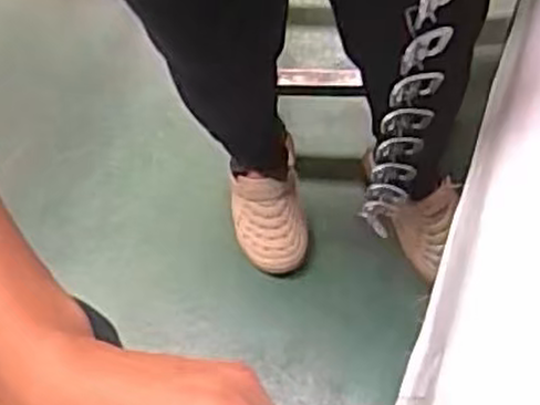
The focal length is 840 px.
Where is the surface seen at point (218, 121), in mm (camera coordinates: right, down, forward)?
(-62, -99, 1022)

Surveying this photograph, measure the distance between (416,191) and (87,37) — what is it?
0.602 metres

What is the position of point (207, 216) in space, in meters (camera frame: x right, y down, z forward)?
(-0.096, 0.021, 1.293)

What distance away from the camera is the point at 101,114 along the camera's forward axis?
4.404 ft

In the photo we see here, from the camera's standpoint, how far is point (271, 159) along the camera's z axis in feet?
3.959

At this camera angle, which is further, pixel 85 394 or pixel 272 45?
pixel 272 45

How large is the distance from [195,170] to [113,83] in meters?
0.197

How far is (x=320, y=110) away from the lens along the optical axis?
1.316 m

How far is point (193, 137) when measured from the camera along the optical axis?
1309 millimetres

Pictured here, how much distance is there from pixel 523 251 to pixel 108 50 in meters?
1.042

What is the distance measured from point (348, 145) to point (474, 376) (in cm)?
92.8

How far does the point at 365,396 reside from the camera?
3.853 feet

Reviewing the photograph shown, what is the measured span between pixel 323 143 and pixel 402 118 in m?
0.798

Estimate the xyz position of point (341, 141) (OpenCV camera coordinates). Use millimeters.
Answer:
(115, -98, 1334)

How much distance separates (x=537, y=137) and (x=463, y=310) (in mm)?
108

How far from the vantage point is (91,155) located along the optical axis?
1337 mm

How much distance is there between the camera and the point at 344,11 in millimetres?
1001

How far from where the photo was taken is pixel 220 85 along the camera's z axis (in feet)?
3.060

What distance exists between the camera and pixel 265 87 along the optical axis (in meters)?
0.923
